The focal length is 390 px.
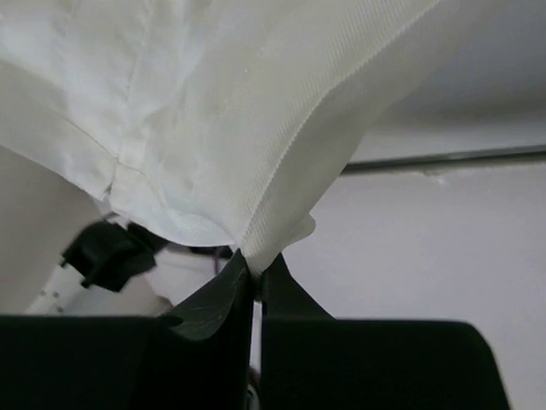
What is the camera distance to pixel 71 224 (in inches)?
30.17

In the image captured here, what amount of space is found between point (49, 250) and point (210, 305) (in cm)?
77.0

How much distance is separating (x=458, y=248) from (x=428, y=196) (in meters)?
0.047

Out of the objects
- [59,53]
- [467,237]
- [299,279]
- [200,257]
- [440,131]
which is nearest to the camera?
[59,53]

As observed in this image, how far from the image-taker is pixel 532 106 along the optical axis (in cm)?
21.6

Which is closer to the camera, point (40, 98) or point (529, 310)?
point (40, 98)

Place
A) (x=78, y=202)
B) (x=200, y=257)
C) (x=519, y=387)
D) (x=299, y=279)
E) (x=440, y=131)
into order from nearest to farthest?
(x=440, y=131), (x=519, y=387), (x=299, y=279), (x=200, y=257), (x=78, y=202)

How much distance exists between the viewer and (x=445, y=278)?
1.049ft

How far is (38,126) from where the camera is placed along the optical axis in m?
0.237

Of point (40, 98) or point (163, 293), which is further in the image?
point (163, 293)

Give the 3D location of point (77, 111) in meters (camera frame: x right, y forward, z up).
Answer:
(-0.116, 0.233, 0.055)

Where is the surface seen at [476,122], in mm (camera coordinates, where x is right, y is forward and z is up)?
(126, 240, 51)

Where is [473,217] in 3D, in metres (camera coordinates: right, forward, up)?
(0.139, 0.271, -0.008)

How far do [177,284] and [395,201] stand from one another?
1.824 feet

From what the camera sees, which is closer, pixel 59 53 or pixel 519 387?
pixel 59 53

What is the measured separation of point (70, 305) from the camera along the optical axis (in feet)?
1.540

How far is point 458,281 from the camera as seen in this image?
31.3cm

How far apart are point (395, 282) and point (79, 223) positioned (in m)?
0.648

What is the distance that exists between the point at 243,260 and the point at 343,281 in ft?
1.014

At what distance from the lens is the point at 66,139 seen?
0.236 m

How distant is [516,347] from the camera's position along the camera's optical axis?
12.35 inches

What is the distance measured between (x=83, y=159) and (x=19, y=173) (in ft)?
1.905

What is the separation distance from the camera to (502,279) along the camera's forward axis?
0.285 metres
